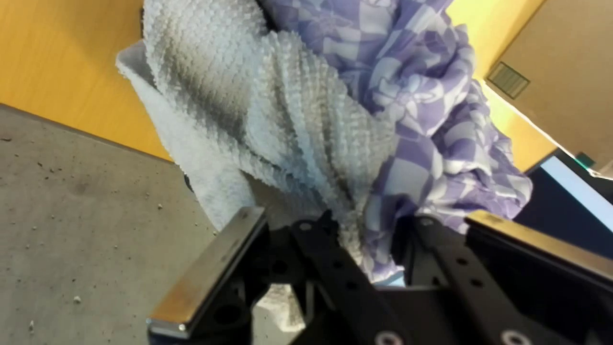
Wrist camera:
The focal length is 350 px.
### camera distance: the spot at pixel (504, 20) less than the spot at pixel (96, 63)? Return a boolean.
False

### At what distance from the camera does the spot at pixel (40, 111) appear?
0.465 m.

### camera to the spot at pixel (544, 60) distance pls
0.594 m.

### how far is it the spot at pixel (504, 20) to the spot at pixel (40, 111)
0.718 m.

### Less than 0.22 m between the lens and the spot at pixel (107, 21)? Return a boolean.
False

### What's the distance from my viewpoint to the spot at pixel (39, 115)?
0.467 m.

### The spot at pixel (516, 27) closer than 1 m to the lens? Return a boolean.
True

